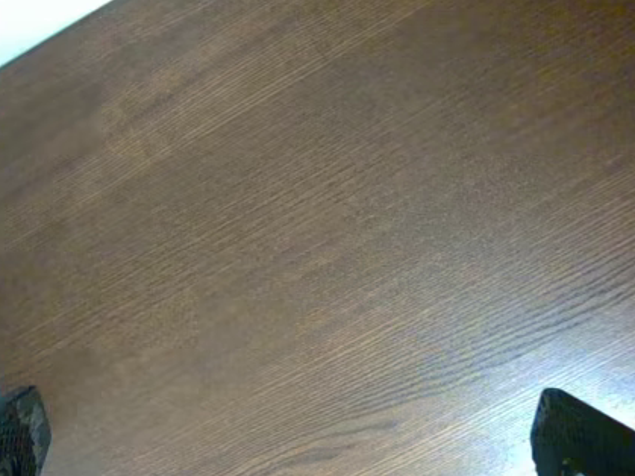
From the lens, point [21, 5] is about 366 millimeters away.
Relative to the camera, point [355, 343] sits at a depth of 383 millimeters.
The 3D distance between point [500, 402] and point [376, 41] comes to 296 millimeters.
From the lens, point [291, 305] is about 387 millimeters away.
